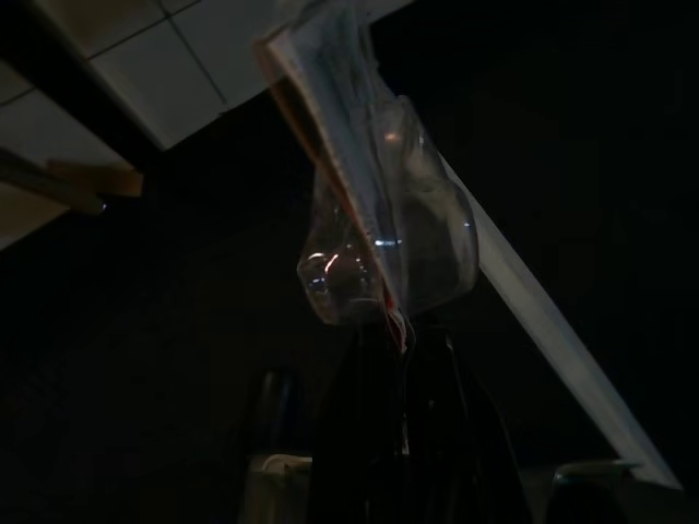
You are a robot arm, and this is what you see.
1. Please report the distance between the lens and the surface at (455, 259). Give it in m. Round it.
0.11 m
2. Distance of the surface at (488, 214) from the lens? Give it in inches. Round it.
28 in
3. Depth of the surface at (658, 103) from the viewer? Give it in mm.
804 mm
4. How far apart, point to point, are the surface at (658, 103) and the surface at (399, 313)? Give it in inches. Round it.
37 in
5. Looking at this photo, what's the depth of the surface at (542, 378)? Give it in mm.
667 mm
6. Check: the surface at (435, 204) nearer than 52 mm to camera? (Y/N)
N
